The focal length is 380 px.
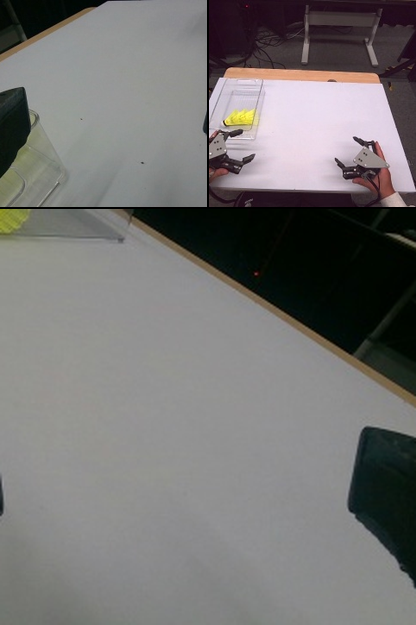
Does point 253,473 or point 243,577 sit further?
point 253,473

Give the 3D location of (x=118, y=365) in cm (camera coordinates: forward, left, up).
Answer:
(26.0, 6.3, 3.6)

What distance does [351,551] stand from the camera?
0.22 m

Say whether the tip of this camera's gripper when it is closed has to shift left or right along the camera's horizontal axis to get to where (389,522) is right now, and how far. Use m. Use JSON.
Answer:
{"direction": "right", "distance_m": 0.049}

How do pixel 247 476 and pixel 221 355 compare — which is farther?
pixel 221 355

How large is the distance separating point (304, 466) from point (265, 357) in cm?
14.2

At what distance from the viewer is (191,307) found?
1.300 ft

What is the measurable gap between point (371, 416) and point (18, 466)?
311 mm

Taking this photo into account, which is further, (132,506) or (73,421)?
(73,421)

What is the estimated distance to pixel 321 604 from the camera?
0.19m

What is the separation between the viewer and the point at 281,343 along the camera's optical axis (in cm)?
41.6

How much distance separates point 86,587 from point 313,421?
0.743ft

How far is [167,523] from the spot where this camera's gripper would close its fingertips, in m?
0.08

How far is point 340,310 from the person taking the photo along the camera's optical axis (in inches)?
69.33

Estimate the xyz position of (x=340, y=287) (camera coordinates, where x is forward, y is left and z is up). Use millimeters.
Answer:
(1754, -565, 562)

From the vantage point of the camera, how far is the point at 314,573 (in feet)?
0.65

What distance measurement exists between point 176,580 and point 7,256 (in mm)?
313

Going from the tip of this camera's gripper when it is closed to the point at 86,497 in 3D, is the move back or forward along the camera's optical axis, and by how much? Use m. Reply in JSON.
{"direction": "forward", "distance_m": 0.057}

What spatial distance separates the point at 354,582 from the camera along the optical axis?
8.16 inches

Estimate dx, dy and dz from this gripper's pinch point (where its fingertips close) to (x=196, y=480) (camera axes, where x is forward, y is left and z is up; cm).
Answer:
(9.8, -0.4, -2.8)

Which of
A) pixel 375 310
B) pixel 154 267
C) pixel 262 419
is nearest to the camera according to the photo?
pixel 262 419

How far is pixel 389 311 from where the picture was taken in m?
1.61

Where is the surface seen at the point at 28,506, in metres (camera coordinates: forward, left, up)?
(0.153, 0.077, -0.039)

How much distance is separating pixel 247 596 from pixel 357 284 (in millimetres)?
1762

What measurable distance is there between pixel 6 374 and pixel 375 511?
19.7 cm

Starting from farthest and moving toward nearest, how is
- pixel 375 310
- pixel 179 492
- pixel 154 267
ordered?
1. pixel 375 310
2. pixel 154 267
3. pixel 179 492

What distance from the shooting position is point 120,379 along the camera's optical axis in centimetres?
24.9
